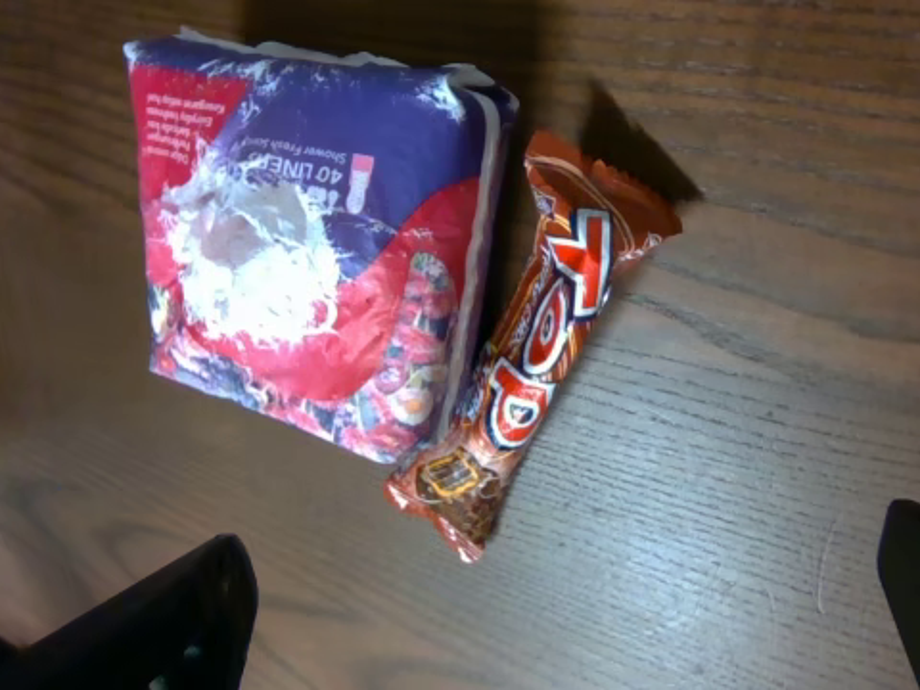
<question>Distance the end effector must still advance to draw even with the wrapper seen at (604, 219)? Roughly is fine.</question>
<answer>0.11 m or so.</answer>
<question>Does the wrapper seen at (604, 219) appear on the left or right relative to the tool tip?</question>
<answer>right</answer>
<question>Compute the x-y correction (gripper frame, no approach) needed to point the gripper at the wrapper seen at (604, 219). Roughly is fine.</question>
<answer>It's 0.02 m to the right and 0.03 m up.</answer>
